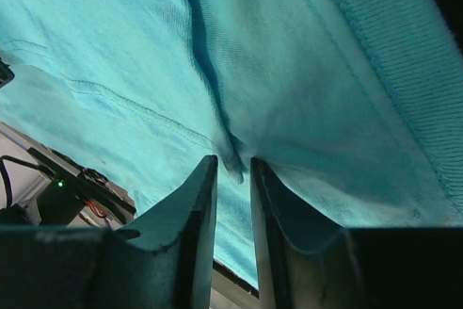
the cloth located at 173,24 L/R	left
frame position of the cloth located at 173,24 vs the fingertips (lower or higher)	higher
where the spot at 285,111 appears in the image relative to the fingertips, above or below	above
